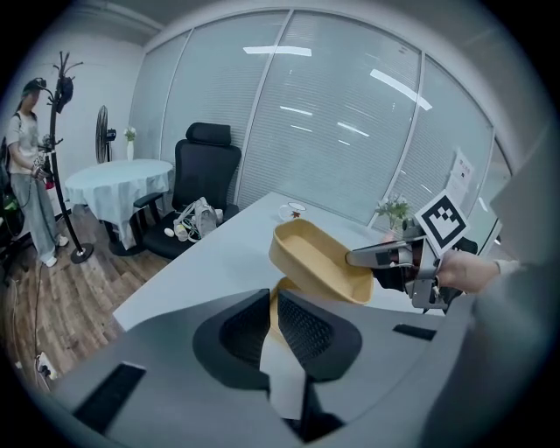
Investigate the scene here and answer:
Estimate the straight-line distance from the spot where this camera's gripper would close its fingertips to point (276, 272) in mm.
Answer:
227

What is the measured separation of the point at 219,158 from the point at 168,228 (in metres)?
0.612

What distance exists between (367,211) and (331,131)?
2.073 ft

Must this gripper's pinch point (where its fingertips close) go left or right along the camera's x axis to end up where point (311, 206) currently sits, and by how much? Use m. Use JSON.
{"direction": "right", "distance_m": 0.247}

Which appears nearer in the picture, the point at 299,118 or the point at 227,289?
the point at 227,289

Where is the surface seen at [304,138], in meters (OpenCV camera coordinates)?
(0.186, -0.586, 0.803)

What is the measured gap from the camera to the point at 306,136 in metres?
0.794

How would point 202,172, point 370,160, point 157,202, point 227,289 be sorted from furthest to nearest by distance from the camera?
1. point 157,202
2. point 202,172
3. point 370,160
4. point 227,289

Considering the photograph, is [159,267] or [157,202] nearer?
[159,267]

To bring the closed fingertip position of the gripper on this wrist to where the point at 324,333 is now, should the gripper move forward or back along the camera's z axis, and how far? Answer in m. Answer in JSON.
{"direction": "back", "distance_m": 0.053}

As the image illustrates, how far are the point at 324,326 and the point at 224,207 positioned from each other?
1.063 m

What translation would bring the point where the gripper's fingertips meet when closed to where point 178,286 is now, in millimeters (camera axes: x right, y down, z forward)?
(-206, 72, 105)

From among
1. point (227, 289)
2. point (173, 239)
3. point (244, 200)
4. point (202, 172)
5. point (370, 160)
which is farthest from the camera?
point (244, 200)

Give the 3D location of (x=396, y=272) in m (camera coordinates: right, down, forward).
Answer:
(0.192, 0.078, 0.164)

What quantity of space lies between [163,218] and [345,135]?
1.409 meters

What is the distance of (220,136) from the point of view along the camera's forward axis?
2.713 ft

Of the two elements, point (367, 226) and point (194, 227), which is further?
point (367, 226)

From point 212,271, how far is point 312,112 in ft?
3.404

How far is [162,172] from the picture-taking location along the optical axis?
31.01 inches

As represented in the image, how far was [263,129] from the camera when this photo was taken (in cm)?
83.3

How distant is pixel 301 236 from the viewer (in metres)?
0.261

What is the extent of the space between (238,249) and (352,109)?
41.83 inches

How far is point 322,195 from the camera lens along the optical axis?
0.937 meters

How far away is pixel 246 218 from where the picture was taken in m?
0.523

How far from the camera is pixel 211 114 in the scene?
33.17 inches

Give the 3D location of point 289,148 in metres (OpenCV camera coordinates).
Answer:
(0.080, -0.536, 0.854)

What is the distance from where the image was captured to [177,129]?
0.949 meters
